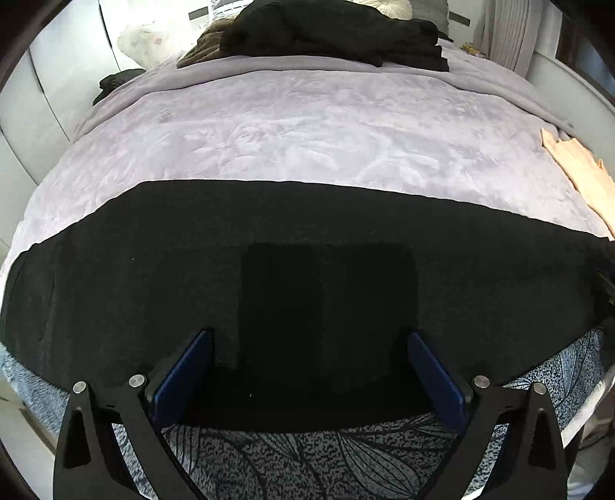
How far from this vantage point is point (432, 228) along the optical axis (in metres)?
0.129

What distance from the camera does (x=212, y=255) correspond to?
12.1 cm

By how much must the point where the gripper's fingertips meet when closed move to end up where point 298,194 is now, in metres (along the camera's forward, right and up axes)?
(0.010, -0.007, 0.076)

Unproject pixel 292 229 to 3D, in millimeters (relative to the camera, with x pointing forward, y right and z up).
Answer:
(128, -10, 18)

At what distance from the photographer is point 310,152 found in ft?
0.568

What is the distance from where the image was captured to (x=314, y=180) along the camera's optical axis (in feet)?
0.506

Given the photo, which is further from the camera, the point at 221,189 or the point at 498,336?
the point at 221,189

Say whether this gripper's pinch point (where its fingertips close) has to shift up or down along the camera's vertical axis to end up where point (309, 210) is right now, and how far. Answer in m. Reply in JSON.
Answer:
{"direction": "up", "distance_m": 0.064}

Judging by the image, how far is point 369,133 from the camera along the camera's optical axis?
0.619 feet

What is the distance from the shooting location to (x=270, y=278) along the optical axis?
0.115m

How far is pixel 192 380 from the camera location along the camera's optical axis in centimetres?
7.9

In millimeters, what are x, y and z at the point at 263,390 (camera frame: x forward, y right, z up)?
(91, -20, -56)

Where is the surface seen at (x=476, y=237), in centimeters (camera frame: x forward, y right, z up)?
(12.6, 10.7, 1.6)

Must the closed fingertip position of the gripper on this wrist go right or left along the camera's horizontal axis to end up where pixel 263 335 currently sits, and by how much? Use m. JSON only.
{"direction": "left", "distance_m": 0.021}

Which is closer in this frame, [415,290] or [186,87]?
[415,290]

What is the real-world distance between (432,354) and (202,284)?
11.2 cm

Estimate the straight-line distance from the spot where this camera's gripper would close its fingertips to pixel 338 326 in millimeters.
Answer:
30

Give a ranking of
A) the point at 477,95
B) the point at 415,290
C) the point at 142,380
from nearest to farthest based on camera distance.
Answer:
1. the point at 142,380
2. the point at 415,290
3. the point at 477,95

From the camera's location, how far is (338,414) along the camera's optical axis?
86 mm

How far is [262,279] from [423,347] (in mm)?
81

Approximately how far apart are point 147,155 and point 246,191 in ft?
0.538

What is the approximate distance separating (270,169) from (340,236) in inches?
3.16

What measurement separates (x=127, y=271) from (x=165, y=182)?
2.91 inches

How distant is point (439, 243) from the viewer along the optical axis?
12.4 centimetres

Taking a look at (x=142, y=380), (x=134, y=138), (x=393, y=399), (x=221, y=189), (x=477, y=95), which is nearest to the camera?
(x=142, y=380)

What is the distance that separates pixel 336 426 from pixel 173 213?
0.152 meters

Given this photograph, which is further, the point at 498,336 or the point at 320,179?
the point at 320,179
